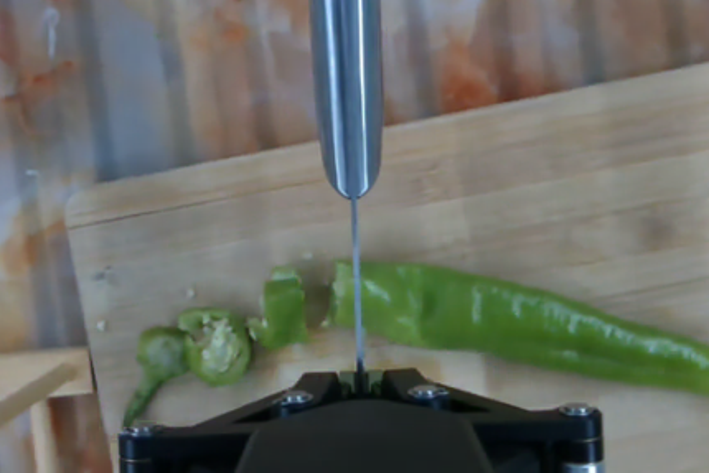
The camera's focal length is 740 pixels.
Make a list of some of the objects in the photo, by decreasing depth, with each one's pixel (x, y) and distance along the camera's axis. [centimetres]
- green chili pepper: [162, 356]; 34.0 cm
- green chili pepper: [218, 341]; 33.7 cm
- green chili pepper: [282, 323]; 32.5 cm

